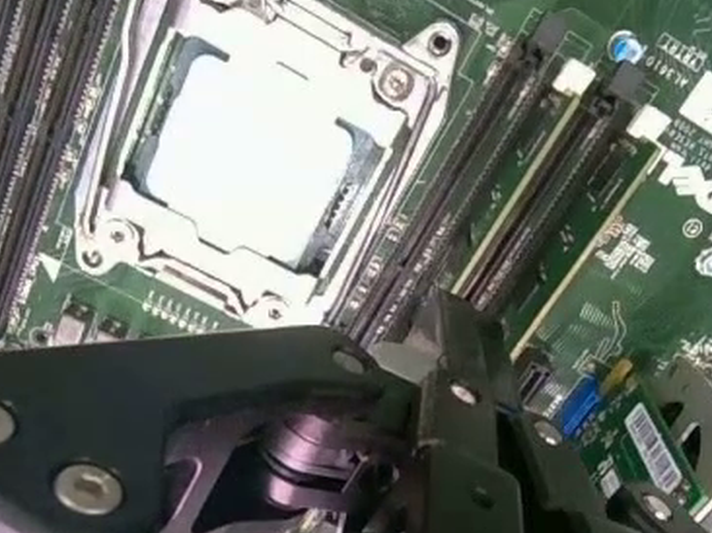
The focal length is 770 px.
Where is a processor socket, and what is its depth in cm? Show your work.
Location: (263, 135)
Opposite edges: (107, 91), (406, 187)
Size in the image = sqrt((406 - 107)^2 + (187 - 91)^2) = 314 px
Actual size ≈ 7.7 cm
Distance = focal length * actual size / size in the image = 770 * 7.7 / 314 = 18.9 cm
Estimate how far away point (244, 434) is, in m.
0.103
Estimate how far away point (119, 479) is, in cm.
7.6
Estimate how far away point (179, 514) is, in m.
0.098
